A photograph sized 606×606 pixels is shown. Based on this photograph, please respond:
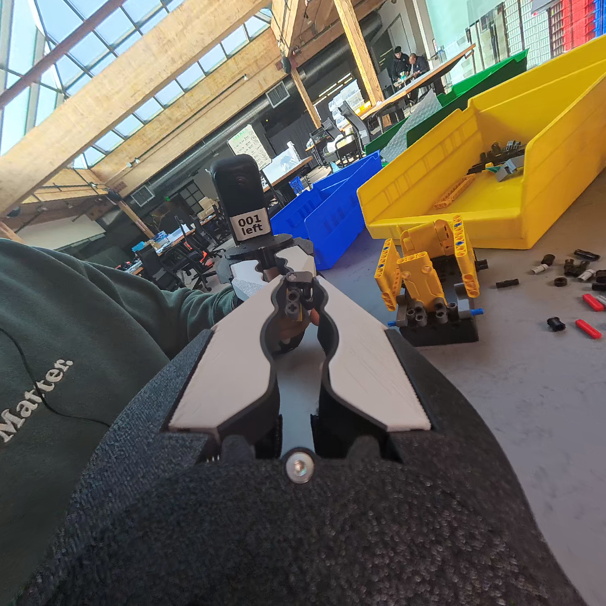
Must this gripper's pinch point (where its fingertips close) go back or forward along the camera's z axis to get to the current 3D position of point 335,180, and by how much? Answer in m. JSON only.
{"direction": "forward", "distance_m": 0.492}

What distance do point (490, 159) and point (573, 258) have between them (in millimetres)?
295

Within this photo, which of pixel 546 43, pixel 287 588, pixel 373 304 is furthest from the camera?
pixel 546 43

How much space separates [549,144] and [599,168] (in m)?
0.132

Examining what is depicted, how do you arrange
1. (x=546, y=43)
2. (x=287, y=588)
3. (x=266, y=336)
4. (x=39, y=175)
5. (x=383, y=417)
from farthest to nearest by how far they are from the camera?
(x=39, y=175)
(x=546, y=43)
(x=266, y=336)
(x=383, y=417)
(x=287, y=588)

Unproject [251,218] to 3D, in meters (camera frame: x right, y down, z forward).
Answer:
(-0.055, -0.090, 0.271)

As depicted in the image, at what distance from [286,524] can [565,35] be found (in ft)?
18.372

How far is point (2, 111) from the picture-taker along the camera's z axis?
390.8 centimetres

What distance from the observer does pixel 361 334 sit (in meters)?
0.092

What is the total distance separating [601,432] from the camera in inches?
5.20

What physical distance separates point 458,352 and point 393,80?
6.693 meters

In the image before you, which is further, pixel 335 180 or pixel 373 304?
pixel 335 180

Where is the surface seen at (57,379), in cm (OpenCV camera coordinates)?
(-21.1, 6.6, 21.8)

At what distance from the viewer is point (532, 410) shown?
15.4 centimetres

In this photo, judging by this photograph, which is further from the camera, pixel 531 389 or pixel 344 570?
pixel 531 389

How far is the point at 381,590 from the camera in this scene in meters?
0.038

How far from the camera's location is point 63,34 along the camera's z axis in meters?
3.783

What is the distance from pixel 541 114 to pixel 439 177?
0.483 feet

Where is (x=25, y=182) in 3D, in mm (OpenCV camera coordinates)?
(-4384, -1900, 4011)

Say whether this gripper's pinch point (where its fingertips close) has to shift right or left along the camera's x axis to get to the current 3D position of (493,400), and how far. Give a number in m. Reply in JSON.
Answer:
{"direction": "right", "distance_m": 0.127}

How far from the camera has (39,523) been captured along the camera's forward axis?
0.522 ft

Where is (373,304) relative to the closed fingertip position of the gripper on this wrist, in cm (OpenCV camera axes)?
(8.8, 1.6, 16.5)

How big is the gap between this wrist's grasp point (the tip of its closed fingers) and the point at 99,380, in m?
0.231

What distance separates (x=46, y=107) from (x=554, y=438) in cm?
713.7

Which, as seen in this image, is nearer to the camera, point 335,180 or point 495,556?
point 495,556

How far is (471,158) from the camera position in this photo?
0.445 m

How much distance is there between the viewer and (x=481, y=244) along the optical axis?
0.916 feet
